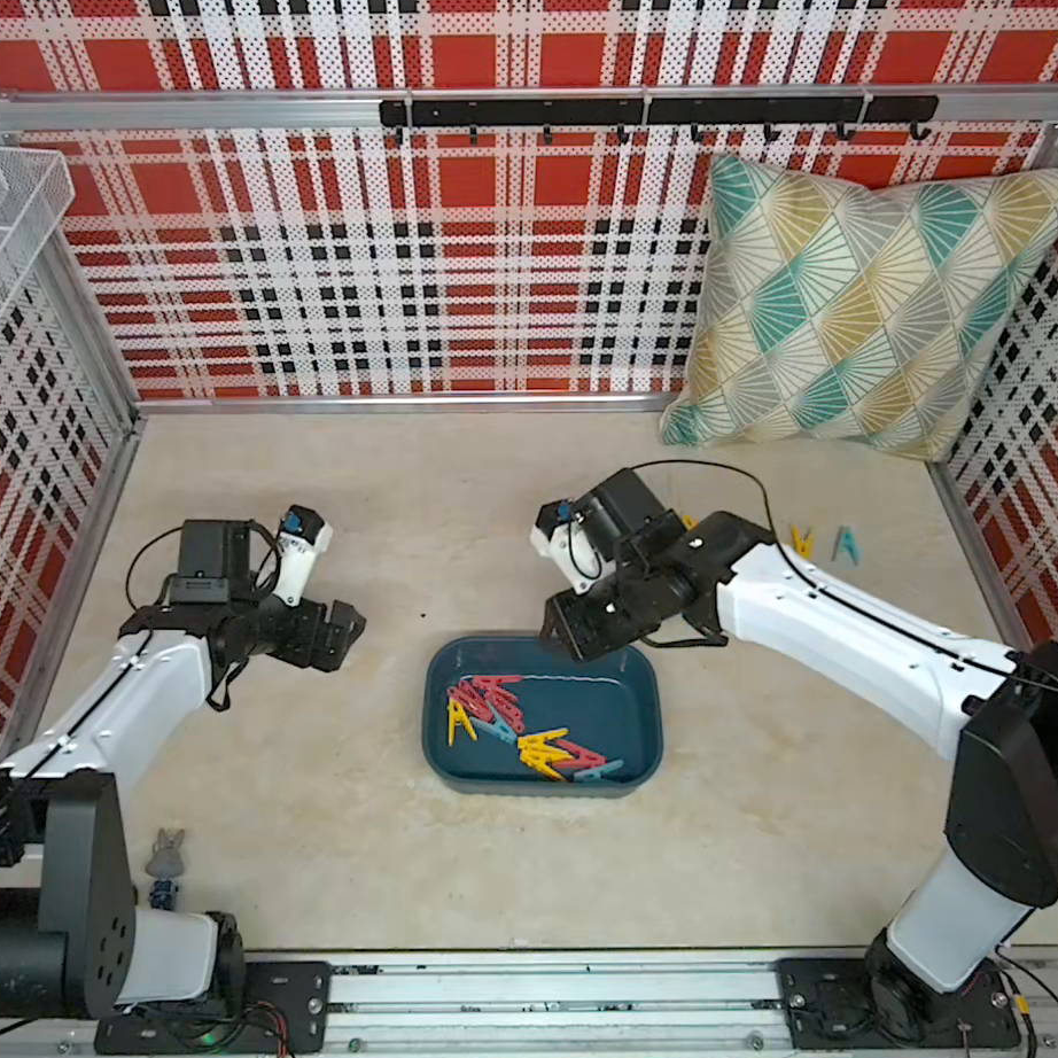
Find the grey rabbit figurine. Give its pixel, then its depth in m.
(165, 862), 0.814 m
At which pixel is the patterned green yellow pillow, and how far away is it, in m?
(835, 316), 0.965 m
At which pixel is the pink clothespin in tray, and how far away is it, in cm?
(484, 695), 93.6 cm
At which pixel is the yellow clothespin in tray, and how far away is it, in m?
(538, 751), 0.897 m
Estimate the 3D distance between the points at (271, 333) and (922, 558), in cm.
92.9
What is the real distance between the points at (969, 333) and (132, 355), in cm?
111.2
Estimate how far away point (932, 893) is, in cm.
58.2
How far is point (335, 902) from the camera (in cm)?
81.6
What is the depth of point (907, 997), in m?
0.652
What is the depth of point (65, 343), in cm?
113.5
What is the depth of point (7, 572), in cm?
99.0
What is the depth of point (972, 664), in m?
0.486
